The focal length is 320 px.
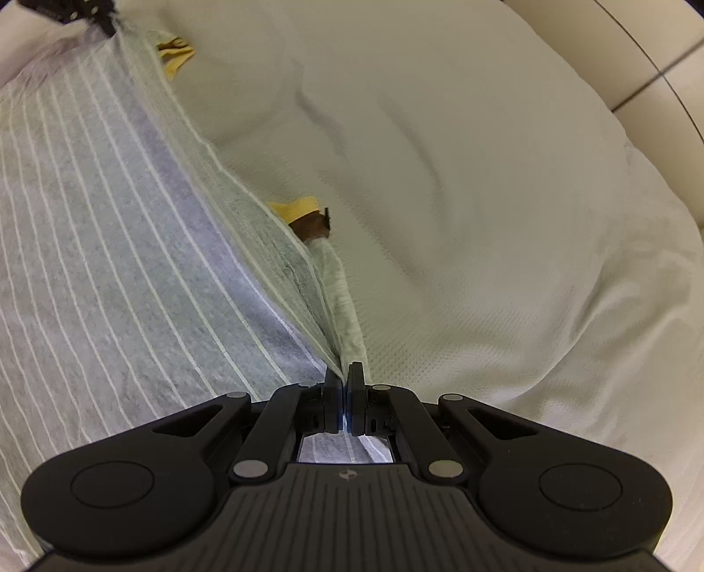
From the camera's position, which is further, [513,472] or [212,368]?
[212,368]

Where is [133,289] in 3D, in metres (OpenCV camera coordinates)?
(-0.116, -0.003, 0.151)

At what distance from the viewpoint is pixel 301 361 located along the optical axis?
154 mm

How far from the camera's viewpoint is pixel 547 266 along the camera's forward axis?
9.37 inches

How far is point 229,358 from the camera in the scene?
153 millimetres

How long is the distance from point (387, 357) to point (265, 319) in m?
0.079

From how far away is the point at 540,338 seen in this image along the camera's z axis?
21.5 cm

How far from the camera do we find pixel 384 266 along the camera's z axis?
0.212m

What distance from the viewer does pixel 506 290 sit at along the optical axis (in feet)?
0.734

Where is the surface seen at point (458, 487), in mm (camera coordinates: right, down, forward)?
(20, 34, 48)

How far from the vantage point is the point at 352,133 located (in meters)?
0.237

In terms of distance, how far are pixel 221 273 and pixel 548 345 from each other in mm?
226

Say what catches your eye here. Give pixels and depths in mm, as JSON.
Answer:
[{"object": "white bed sheet", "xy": [484, 198], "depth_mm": 249}, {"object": "garment", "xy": [110, 242], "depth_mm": 153}]

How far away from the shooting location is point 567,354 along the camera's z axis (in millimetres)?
207

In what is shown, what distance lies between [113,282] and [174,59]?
22.4 cm

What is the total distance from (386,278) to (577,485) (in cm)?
17.4

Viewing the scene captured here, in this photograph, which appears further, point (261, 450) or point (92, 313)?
point (92, 313)

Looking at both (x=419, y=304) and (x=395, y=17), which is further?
(x=395, y=17)
